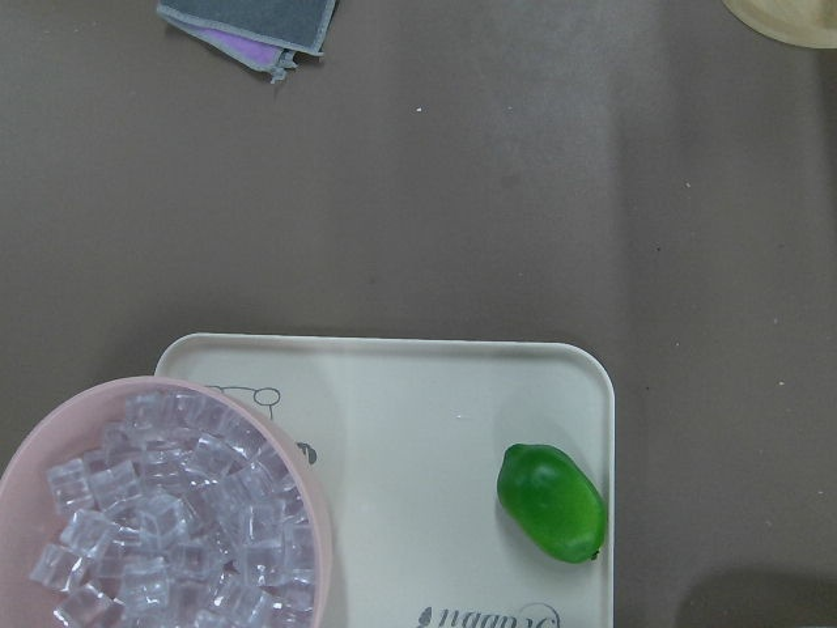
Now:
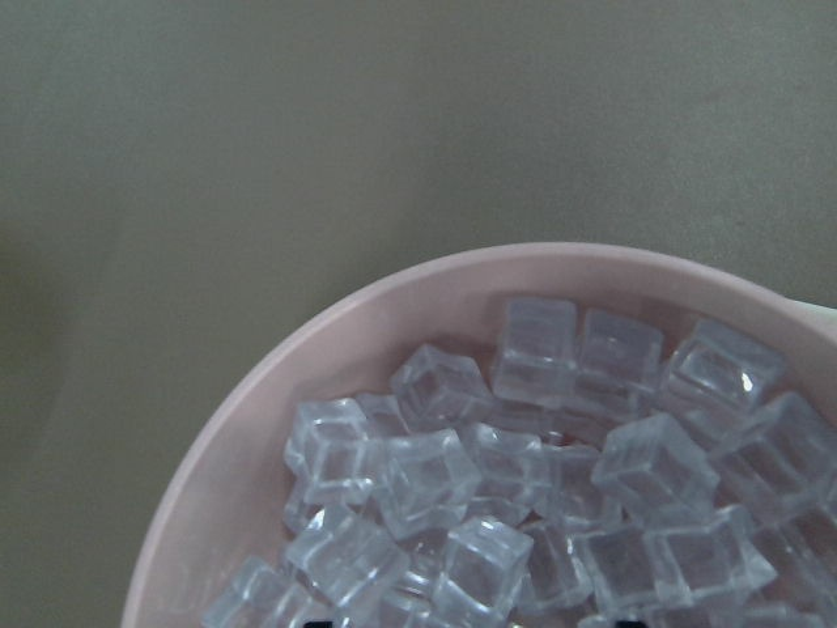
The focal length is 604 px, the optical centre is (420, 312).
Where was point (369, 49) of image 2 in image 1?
[80, 218]
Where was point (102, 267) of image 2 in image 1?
out of view
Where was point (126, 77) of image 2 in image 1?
out of view
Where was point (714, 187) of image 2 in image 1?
[283, 270]
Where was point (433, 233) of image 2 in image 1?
[142, 332]
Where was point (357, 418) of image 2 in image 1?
[79, 467]
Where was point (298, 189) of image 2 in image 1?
[60, 321]
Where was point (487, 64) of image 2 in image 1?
[150, 215]
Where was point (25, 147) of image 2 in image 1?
out of view
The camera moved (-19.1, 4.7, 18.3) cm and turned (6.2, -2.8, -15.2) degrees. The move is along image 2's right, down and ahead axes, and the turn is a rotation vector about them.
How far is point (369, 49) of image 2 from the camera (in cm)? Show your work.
Same point in image 1: (80, 218)
Lens distortion: small
With the camera's turn undone = (80, 218) rotated by (-6.2, 2.8, 15.2) degrees = (149, 207)
Shift in x = 149 − 369 = -220 px
Pixels from centre = 149 − 420 = -271 px
Depth = (focal length × move right − pixels from centre × move ahead) ÷ shift = (604 × (-19.1) − (-271) × 18.3) ÷ (-220) = (-11536.4 − (-4959.3)) ÷ (-220) = -6577.1 ÷ (-220) = 29.9 cm
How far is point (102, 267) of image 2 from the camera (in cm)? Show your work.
Same point in image 1: out of view, so can't triangulate
Estimated depth ≈ 29.9 cm
